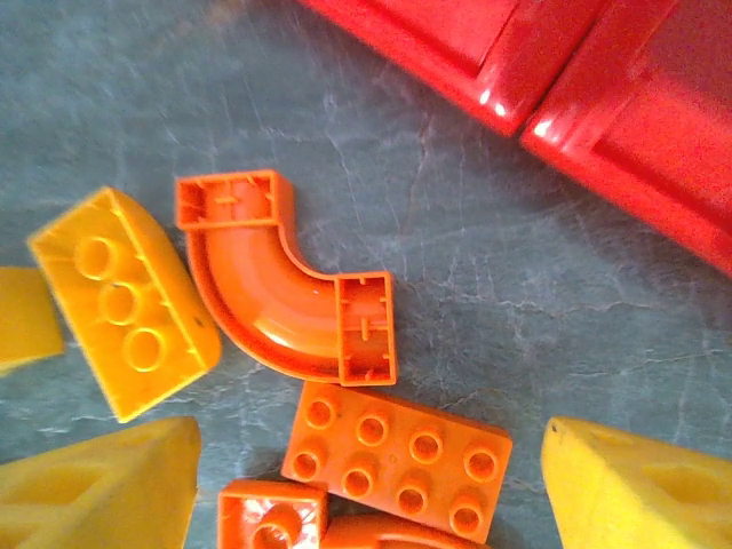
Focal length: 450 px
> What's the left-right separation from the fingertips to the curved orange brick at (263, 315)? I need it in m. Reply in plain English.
0.033 m left.
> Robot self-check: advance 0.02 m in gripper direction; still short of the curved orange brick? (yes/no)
yes
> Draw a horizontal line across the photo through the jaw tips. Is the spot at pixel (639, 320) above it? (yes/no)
Yes.
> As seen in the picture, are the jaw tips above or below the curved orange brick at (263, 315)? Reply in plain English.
In the picture, the jaw tips are below the curved orange brick at (263, 315).
